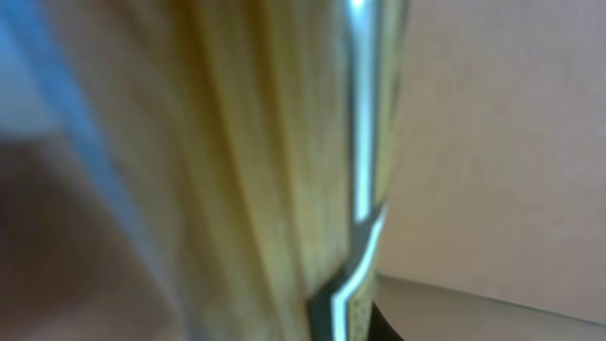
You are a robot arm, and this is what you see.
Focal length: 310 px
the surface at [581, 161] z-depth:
10.9 in
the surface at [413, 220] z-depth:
18.7 in
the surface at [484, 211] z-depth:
15.5 in
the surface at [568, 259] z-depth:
16.3 in
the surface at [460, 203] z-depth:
15.7 in
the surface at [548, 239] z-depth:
15.5 in
